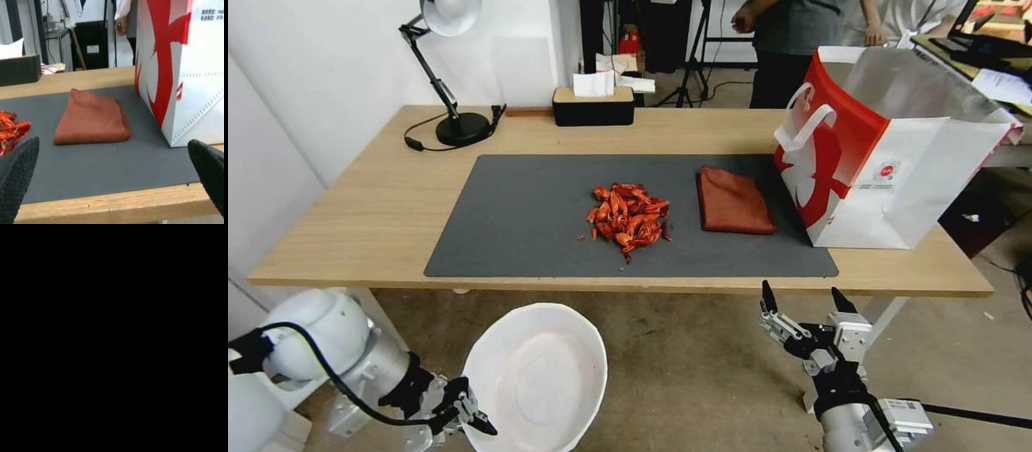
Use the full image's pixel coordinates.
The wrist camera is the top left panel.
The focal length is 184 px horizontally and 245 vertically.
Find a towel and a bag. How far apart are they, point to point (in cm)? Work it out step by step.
Towel: pixel (91, 120), depth ~ 39.3 cm
Bag: pixel (202, 67), depth ~ 27.7 cm
Gap in the image plane ~ 18.0 cm
Depth gap = 39.3 - 27.7 = 11.6 cm
Straight-line distance = sqrt(gap in the image plane**2 + depth gap**2) = sqrt(18.0**2 + 11.6**2) = 21.4 cm
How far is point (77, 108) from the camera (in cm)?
43.5
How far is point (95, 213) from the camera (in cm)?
23.8
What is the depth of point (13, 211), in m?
0.092
